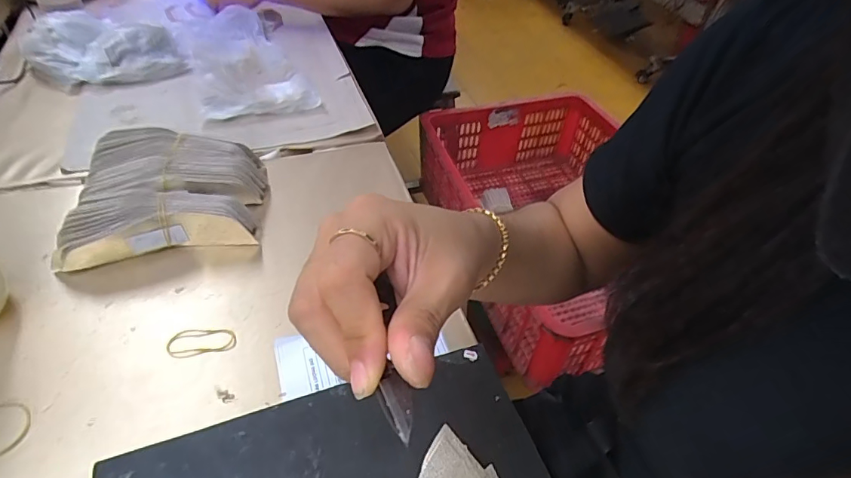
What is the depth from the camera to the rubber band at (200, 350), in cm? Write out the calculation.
Edge pixels: (165, 347), (236, 336)
Real size across the view ≈ 6.5 cm
Size in the image = √((236 - 165)² + (347 - 336)²) = 72 px
Focal length ≈ 480 px
Distance = focal length × real size / size in the image = 480 × 6.5 / 72 = 43.3 cm
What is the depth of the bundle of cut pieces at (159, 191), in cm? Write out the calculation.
Edge pixels: (63, 220), (268, 190)
Real size across the view ≈ 22.7 cm
Size in the image = √((268 - 63)² + (220 - 190)²) = 207 px
Distance = focal length × real size / size in the image = 480 × 22.7 / 207 = 52.6 cm
